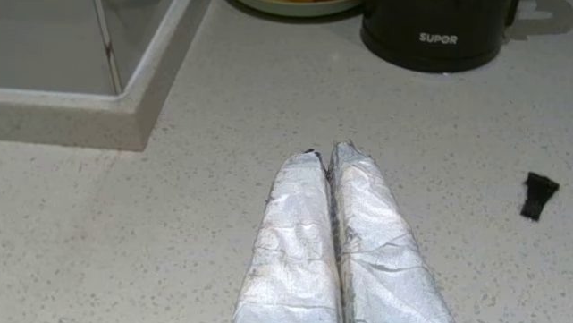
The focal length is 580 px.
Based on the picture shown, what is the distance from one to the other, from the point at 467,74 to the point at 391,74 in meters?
0.072

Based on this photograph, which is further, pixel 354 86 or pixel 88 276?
pixel 354 86

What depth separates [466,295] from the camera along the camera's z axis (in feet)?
1.250

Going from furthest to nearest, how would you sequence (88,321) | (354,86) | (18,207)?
(354,86)
(18,207)
(88,321)

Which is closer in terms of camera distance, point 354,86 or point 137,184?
point 137,184

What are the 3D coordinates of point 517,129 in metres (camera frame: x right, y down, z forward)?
(0.198, -0.027, 0.511)

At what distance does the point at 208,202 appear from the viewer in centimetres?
44.0

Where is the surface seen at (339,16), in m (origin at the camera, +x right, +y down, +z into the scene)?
(0.056, -0.157, 0.653)

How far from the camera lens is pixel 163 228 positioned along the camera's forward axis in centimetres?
42.0

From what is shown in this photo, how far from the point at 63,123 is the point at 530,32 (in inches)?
18.71

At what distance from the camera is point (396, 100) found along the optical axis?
0.539 metres

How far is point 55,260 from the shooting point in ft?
1.300

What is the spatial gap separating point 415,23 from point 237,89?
0.571 feet

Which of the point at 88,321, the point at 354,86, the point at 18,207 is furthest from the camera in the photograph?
the point at 354,86

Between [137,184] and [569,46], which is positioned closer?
[137,184]

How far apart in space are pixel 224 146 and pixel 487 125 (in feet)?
0.745

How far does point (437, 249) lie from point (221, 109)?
0.749 feet

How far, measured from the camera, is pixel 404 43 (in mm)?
566

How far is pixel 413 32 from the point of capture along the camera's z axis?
55.5 centimetres

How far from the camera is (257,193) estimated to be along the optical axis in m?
0.448

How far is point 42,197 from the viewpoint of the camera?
442 millimetres

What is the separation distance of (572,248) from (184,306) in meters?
0.272

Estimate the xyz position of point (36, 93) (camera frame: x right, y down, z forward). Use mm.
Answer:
(-201, -54, 468)
